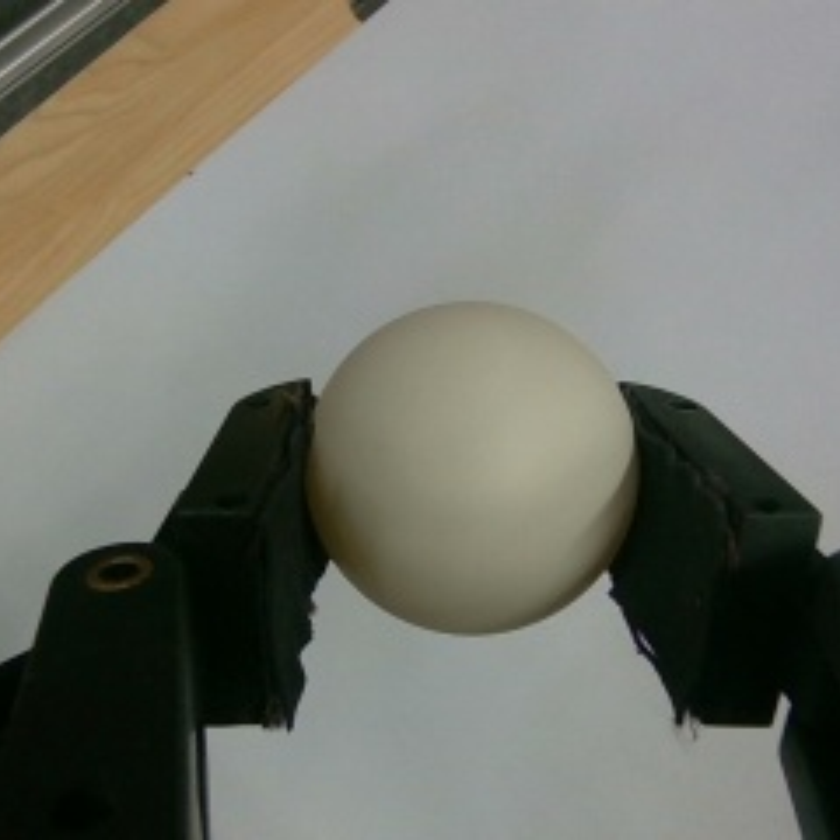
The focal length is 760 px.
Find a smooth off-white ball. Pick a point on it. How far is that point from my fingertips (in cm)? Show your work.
Where the fingertips would meet: at (456, 470), depth: about 11.4 cm
Smooth off-white ball: at (470, 481), depth: about 8.3 cm
Ahead = object depth - fingertip depth = 8.3 - 11.4 = -3.1 cm
Right of the fingertips: about -0.1 cm
Down from the fingertips: about -0.1 cm
Straight-line distance = sqrt(ahead^2 + right^2 + down^2) = sqrt((-3.1)^2 + (-0.1)^2 + (-0.1)^2) = 3.1 cm
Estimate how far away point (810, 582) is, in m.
0.07
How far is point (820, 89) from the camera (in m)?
0.36
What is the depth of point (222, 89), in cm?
38.2
